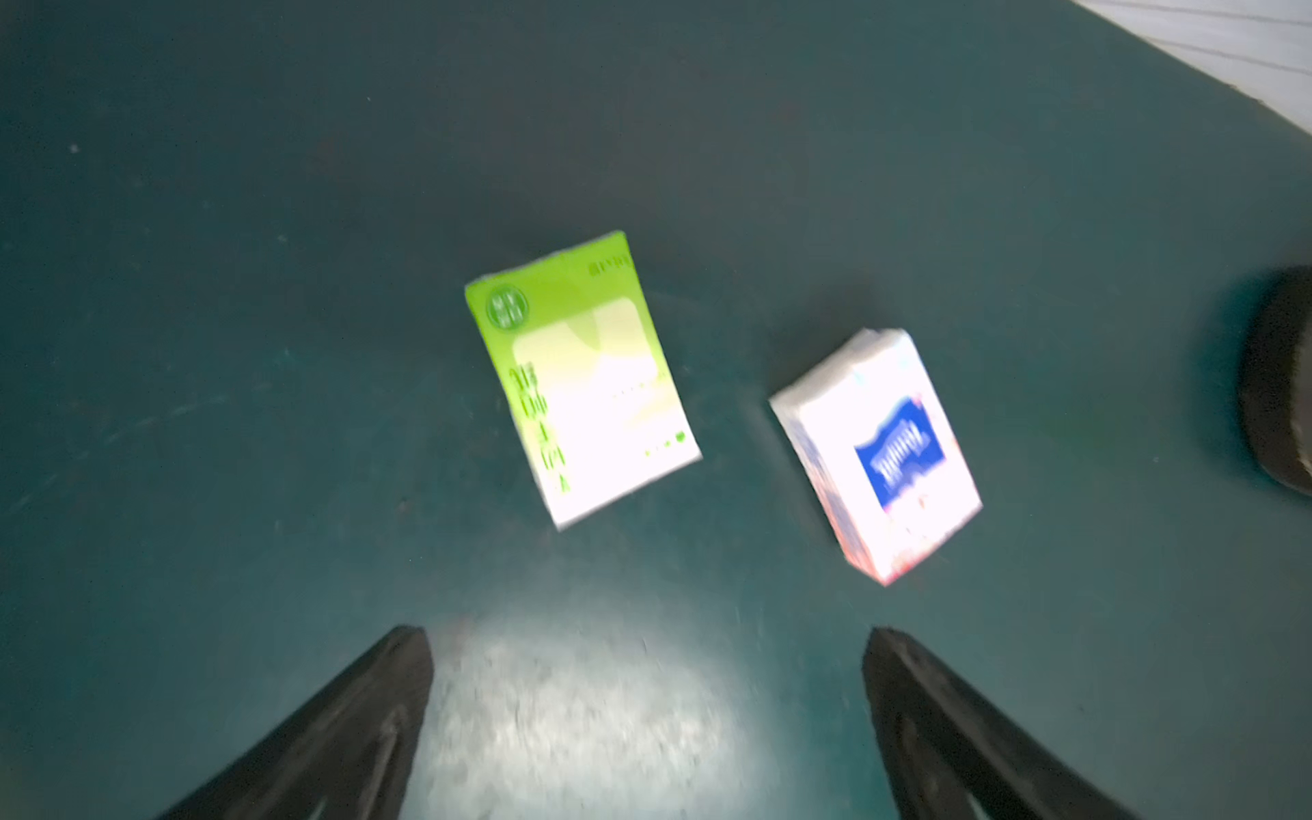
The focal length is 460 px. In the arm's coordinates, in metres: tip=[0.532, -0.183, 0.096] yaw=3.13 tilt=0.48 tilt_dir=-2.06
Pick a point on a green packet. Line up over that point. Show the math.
Green packet: pixel (582, 377)
Going straight down, the gripper lands at: (601, 534)
Offset right in the image: about -0.009 m
Offset up in the image: about 0.055 m
Image right, in the arm's axes = (cos(yaw), sin(yaw)) = (cos(3.13), sin(3.13)) = (-1.000, 0.012)
Image up, in the arm's axes = (-sin(yaw), cos(yaw)) = (-0.012, -1.000)
Move = offset right * image right + offset up * image up = -0.009 * (-1.000, 0.012) + 0.055 * (-0.012, -1.000) = (0.008, -0.055) m
Goal = tip + move = (0.532, -0.183) + (0.008, -0.055) = (0.540, -0.238) m
Distance to move = sqrt(0.008^2 + (-0.055)^2) = 0.056 m
Lined up to begin with (within 0.02 m)? 0.056 >= 0.02, so no
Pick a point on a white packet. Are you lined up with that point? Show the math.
White packet: pixel (876, 456)
Going straight down, the gripper lands at: (601, 534)
Offset right in the image: about 0.096 m
Offset up in the image: about 0.028 m
Image right, in the arm's axes = (cos(yaw), sin(yaw)) = (cos(3.13), sin(3.13)) = (-1.000, 0.012)
Image up, in the arm's axes = (-sin(yaw), cos(yaw)) = (-0.012, -1.000)
Move = offset right * image right + offset up * image up = 0.096 * (-1.000, 0.012) + 0.028 * (-0.012, -1.000) = (-0.096, -0.027) m
Goal = tip + move = (0.532, -0.183) + (-0.096, -0.027) = (0.436, -0.210) m
Distance to move = sqrt((-0.096)^2 + (-0.027)^2) = 0.100 m
Lined up (within 0.02 m)? 0.100 >= 0.02, so no
